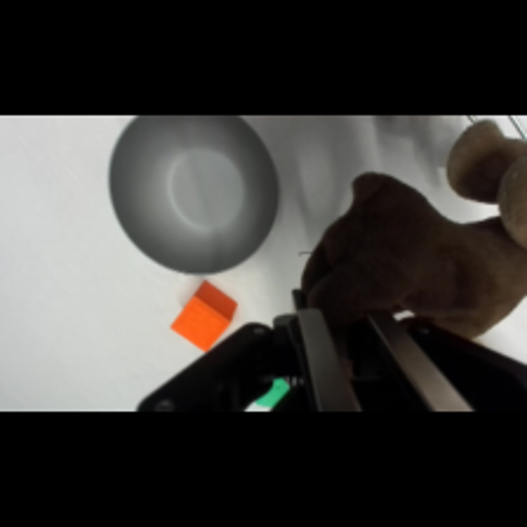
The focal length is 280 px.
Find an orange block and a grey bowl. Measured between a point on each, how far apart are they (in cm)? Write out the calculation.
Orange block: pixel (210, 311), depth ≈ 34.0 cm
Grey bowl: pixel (196, 194), depth ≈ 34.7 cm
Offset in the image plane ≈ 14.4 cm
Depth offset = 34.7 - 34.0 = 0.7 cm
Straight-line distance = √(offset in the image plane² + depth offset²) = √(14.4² + 0.7²) = 14.4 cm
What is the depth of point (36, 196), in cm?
36.3
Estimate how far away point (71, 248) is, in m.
0.381
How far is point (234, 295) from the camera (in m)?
0.385
